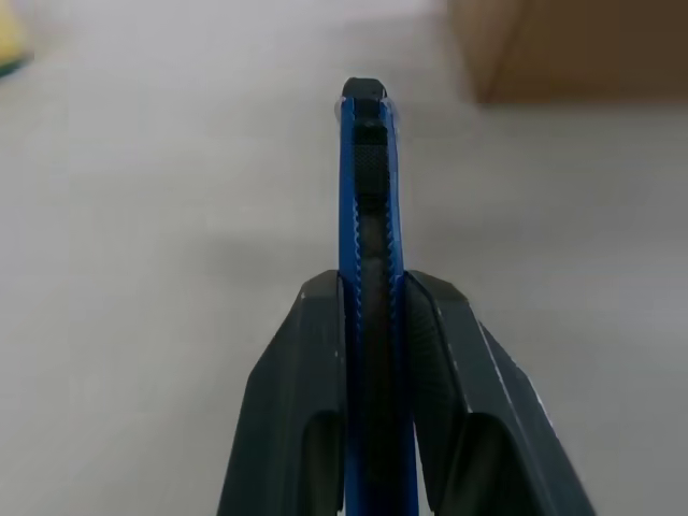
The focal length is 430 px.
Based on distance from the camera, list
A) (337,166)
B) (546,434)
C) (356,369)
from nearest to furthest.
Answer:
1. (546,434)
2. (356,369)
3. (337,166)

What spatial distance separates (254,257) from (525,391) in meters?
0.095

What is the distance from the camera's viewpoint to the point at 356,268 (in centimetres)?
9.3

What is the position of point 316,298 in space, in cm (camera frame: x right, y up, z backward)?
(-0.5, -0.8, -7.8)

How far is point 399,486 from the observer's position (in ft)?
0.237

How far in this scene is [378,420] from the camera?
76mm

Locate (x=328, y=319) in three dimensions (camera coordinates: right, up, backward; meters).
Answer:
(-0.003, -0.011, -0.072)

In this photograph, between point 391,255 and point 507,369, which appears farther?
point 391,255

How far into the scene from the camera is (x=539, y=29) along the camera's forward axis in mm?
155

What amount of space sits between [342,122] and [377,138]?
0.014m

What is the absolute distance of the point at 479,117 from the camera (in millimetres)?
179

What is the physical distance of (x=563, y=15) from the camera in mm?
148

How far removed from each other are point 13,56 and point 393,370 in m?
0.232

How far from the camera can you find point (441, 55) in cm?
20.5

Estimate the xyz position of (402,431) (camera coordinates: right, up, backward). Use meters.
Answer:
(0.010, -0.031, -0.075)

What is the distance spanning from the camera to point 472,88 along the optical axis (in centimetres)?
19.1

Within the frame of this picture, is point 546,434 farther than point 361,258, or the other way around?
point 361,258

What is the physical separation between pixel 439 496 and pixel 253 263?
0.090 m

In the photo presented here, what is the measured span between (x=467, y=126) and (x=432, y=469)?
5.78 inches

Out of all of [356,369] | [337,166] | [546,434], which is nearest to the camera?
[546,434]

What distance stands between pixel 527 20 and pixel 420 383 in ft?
0.483

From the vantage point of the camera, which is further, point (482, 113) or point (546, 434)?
point (482, 113)

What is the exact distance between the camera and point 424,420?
0.225 feet
